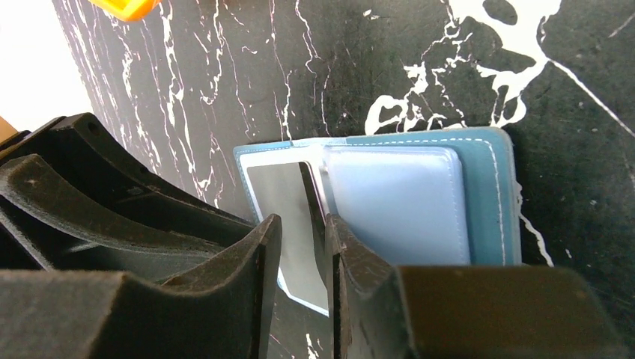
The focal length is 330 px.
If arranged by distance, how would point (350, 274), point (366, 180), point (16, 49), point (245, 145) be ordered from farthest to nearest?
point (16, 49) > point (245, 145) > point (366, 180) > point (350, 274)

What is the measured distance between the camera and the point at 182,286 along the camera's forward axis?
0.07 meters

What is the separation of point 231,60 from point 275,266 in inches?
4.66

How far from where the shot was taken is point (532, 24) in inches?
3.12

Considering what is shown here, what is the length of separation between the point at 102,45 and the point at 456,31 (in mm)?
393

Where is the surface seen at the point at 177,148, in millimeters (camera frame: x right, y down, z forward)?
(-126, -31, 290)

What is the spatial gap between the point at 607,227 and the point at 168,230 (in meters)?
0.18

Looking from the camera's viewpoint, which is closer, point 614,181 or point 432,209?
point 614,181

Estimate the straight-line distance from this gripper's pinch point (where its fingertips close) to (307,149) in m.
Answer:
0.03

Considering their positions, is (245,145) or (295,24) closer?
(295,24)

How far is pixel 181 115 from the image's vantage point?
0.26 metres

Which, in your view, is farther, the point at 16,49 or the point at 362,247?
the point at 16,49

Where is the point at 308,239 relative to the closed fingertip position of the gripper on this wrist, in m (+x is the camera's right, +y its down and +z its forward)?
(0.003, 0.013, 0.024)

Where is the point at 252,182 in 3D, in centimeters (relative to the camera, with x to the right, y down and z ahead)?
(-3.8, 0.0, 19.0)

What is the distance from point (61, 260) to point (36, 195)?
0.03 m

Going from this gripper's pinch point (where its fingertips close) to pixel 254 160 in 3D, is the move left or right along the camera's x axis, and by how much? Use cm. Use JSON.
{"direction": "left", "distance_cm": 2.8}

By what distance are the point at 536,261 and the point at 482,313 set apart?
8.5 centimetres

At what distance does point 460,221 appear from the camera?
0.333 ft

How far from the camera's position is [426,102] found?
10.6 cm

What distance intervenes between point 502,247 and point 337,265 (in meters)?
0.05

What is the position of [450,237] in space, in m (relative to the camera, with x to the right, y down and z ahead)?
(0.043, 0.018, 0.106)

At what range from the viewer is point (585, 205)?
0.08m

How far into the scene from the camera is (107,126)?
0.48 metres

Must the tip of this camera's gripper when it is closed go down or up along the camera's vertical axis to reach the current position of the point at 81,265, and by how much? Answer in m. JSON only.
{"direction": "down", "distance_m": 0.018}

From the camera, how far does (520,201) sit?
96mm

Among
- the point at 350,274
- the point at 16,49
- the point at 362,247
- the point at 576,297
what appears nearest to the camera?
the point at 576,297

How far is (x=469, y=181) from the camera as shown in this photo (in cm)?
9.8
